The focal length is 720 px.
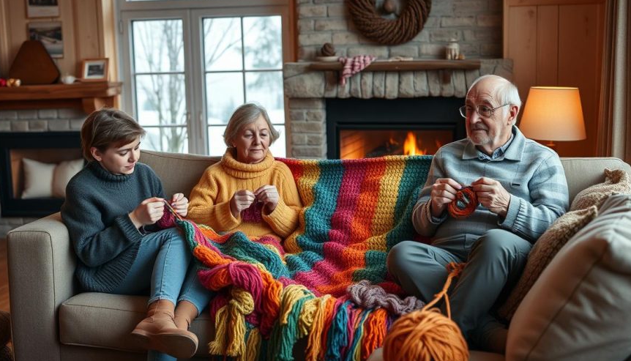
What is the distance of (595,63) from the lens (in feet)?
13.0

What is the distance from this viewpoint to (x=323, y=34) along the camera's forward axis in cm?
440

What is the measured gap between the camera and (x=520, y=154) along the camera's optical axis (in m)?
2.28

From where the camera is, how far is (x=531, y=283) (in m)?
1.80

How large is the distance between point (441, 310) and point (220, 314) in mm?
651

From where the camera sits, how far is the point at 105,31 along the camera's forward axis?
474 centimetres

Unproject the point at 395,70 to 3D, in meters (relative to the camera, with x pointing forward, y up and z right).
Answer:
(4.17, 0.64, 0.46)

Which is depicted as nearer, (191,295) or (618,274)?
(618,274)

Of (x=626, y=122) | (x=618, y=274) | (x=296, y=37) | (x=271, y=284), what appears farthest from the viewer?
(x=296, y=37)

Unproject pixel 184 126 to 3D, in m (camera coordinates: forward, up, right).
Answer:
(4.93, 0.37, -0.89)

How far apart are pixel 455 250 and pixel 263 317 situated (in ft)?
2.02

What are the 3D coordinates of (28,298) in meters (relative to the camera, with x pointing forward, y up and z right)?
(2.25, -0.36, -0.89)

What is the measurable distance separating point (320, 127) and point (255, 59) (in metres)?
0.75

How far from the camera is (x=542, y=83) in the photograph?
4031 mm

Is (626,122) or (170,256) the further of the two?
(626,122)

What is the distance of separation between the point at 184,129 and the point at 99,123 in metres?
2.63

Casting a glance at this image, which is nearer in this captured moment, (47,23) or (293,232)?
(293,232)

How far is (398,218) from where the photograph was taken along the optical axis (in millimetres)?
2490

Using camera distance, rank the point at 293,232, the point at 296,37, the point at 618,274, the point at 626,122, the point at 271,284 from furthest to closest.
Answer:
the point at 296,37 > the point at 626,122 > the point at 293,232 > the point at 271,284 > the point at 618,274

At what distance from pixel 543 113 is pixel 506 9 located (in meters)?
0.95

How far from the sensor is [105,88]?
183 inches

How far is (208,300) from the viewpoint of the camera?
2.24m

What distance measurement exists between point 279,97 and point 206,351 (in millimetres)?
2817
